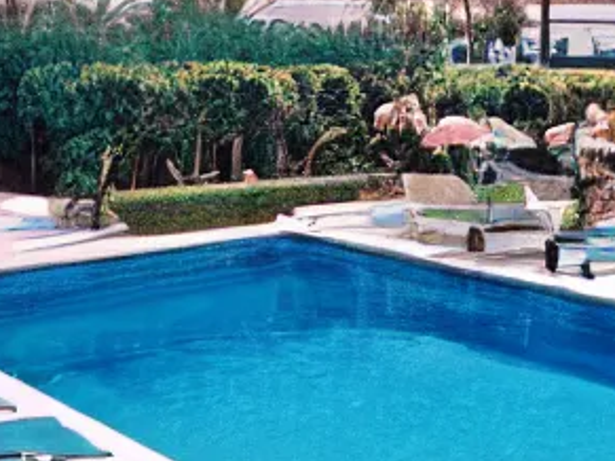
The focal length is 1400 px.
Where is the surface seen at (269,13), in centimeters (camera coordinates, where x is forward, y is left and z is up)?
(4813, 127, 738)

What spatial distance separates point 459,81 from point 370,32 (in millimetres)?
4454

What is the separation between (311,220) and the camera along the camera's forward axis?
63.2 feet

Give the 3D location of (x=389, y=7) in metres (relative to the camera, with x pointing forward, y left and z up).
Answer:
(53.35, -3.14, 8.48)

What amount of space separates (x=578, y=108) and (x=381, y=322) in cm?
1031

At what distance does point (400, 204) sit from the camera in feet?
65.0

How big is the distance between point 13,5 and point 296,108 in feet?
59.2

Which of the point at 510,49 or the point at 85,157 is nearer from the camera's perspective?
the point at 85,157

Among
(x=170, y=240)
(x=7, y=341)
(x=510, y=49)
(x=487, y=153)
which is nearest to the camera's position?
(x=7, y=341)

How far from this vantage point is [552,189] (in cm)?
2077

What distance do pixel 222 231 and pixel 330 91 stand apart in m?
4.13

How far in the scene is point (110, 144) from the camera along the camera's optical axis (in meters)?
19.9

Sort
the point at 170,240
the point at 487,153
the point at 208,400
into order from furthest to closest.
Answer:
1. the point at 487,153
2. the point at 170,240
3. the point at 208,400

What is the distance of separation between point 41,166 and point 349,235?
23.8 feet

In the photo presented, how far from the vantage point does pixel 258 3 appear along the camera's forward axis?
4640 cm

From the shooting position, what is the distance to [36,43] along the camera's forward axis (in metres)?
22.8

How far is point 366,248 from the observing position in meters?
17.0

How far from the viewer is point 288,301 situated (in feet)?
52.3

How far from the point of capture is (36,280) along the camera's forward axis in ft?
53.8

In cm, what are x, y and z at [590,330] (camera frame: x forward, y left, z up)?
(1322, -270, -96)

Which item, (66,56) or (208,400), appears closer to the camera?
(208,400)

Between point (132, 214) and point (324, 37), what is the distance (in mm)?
8371

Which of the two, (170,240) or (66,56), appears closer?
(170,240)
